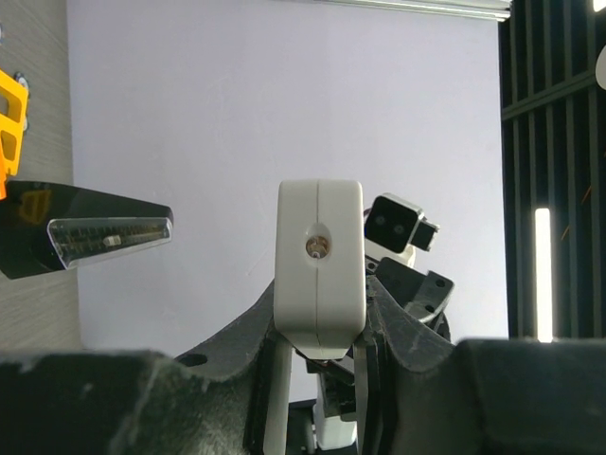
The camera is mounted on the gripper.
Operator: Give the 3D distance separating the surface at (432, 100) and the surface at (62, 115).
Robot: The surface at (432, 100) and the surface at (62, 115) sit about 74.8 centimeters from each other.
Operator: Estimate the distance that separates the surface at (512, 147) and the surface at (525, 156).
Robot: In the real scene, the surface at (512, 147) and the surface at (525, 156) are separated by 12.9 centimeters, point to point.
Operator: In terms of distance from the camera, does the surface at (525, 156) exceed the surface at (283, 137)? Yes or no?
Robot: Yes
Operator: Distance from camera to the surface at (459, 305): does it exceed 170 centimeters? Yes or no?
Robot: No
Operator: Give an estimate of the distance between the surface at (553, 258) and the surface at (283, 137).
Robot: The direct distance between the surface at (553, 258) and the surface at (283, 137) works out to 205.5 centimeters.
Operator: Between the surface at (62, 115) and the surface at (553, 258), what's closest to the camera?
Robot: Checking the surface at (62, 115) against the surface at (553, 258), the one with less depth is the surface at (62, 115).
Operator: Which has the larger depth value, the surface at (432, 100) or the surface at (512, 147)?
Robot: Of the surface at (432, 100) and the surface at (512, 147), the more distant from the viewpoint is the surface at (512, 147).
